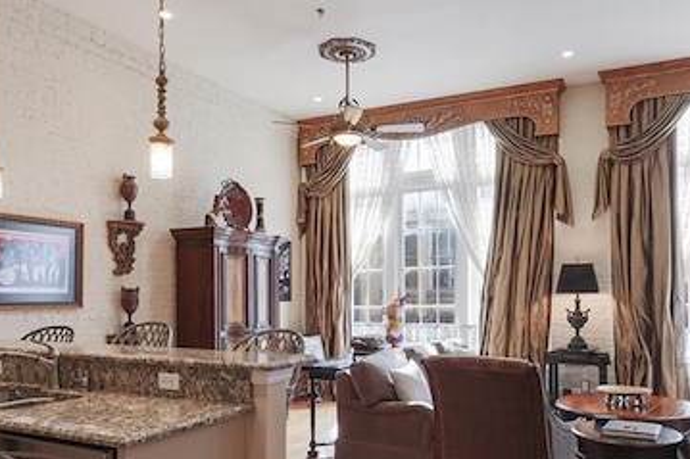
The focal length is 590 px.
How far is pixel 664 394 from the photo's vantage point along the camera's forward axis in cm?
530

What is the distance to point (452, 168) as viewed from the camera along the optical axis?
6.84 meters

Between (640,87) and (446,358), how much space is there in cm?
419

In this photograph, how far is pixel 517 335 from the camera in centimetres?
601

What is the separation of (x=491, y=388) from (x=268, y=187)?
4.81 meters

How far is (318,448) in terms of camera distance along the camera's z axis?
16.2 ft

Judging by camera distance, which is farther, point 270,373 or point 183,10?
point 183,10

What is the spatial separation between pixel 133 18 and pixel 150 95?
0.78 meters

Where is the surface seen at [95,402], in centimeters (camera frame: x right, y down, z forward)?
(-101, 71, 241)

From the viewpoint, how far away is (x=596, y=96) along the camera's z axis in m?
6.15

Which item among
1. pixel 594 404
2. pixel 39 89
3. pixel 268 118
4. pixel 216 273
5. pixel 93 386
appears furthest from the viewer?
pixel 268 118

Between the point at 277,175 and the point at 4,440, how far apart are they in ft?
18.3

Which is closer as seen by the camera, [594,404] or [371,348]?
[594,404]

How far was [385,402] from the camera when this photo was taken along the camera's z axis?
405 centimetres

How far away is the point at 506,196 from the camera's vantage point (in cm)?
637

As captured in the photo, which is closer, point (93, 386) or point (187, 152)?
point (93, 386)

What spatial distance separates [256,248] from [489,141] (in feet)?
9.32

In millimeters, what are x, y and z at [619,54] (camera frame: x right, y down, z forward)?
(2554, -1595, 5555)

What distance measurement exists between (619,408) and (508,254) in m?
2.79

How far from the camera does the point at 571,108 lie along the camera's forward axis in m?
6.26

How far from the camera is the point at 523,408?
9.38ft

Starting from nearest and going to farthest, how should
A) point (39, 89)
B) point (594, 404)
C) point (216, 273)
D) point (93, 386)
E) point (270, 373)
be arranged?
point (270, 373) → point (93, 386) → point (594, 404) → point (39, 89) → point (216, 273)

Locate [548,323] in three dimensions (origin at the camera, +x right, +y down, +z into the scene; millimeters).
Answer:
(2124, 985, 5959)
